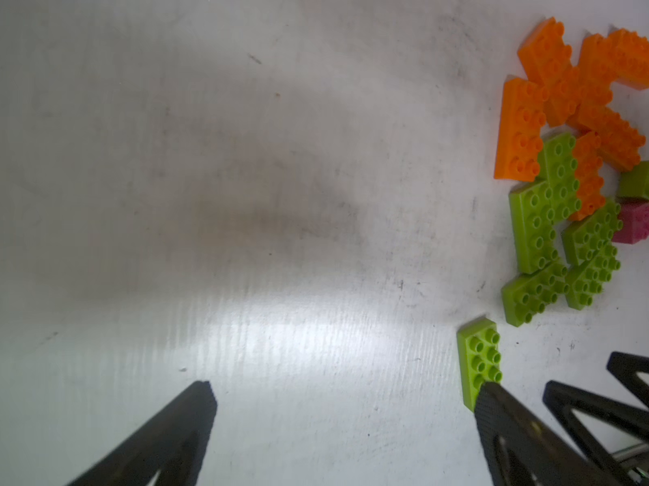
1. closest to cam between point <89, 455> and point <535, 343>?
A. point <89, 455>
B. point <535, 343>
A. point <89, 455>
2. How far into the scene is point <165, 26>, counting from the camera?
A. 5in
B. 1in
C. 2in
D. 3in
A. 5in
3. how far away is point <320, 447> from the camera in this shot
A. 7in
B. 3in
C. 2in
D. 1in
A. 7in
